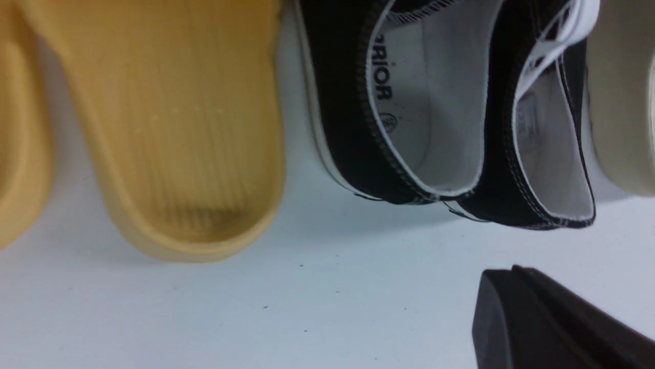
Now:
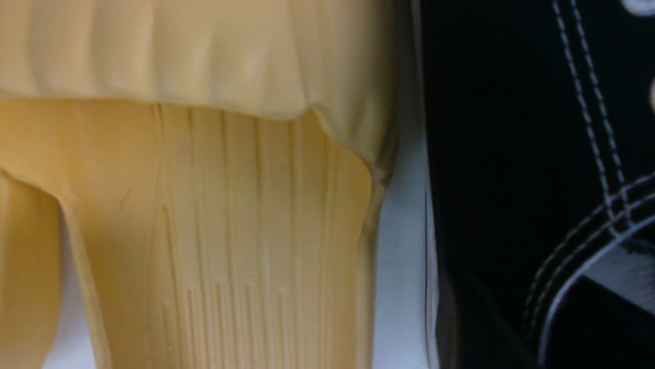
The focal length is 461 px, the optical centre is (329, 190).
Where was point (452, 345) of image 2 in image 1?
on the gripper
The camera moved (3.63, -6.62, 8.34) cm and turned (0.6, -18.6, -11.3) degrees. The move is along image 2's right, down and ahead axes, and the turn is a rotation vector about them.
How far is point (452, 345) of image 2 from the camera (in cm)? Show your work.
Match in image 1: it moves with the camera, so can't triangulate
Estimated depth ≈ 9.8 cm
